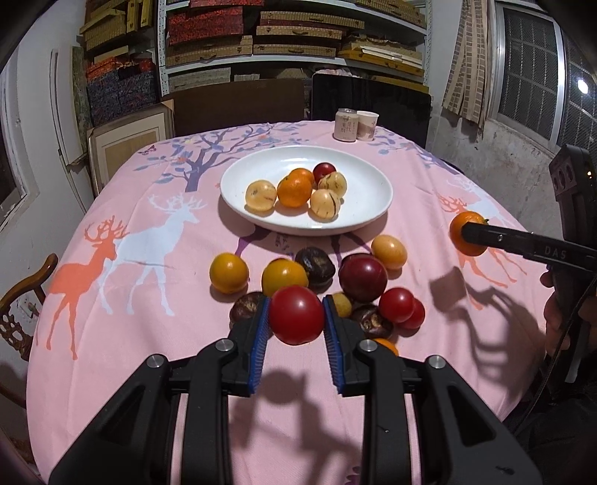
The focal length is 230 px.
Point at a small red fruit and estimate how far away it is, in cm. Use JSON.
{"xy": [297, 315], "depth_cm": 10.6}
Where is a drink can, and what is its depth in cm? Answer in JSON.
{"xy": [346, 125], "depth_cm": 55.2}
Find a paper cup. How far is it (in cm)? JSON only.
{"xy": [368, 125], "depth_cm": 57.1}
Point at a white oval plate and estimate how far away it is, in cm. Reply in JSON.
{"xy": [358, 175], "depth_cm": 38.3}
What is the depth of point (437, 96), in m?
1.277
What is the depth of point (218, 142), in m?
0.558
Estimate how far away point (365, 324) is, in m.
0.173
